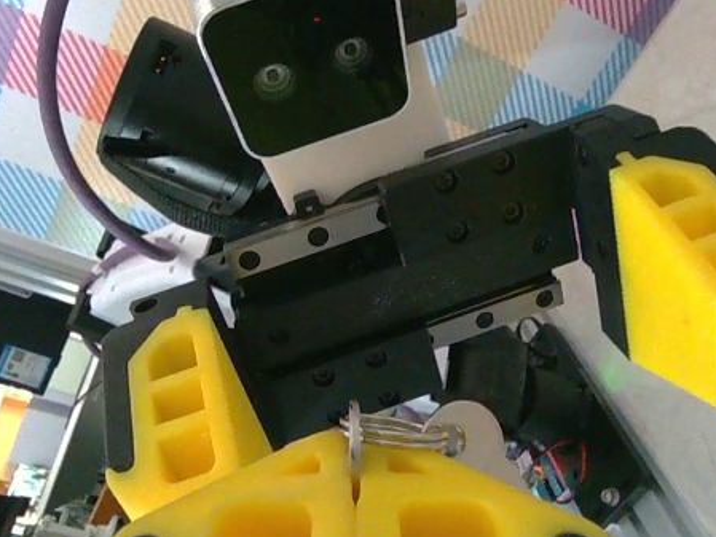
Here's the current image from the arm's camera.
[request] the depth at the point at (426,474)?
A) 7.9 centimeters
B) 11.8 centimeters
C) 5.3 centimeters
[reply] A
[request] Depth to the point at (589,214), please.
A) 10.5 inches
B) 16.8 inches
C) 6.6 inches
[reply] C
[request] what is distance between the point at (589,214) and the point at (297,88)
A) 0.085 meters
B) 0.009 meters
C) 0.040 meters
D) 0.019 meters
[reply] A
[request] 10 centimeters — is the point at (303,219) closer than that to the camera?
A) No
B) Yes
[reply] A
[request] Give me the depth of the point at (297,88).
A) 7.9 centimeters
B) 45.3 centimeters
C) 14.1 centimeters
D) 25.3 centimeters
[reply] C
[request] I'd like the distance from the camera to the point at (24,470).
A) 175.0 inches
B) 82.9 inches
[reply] A
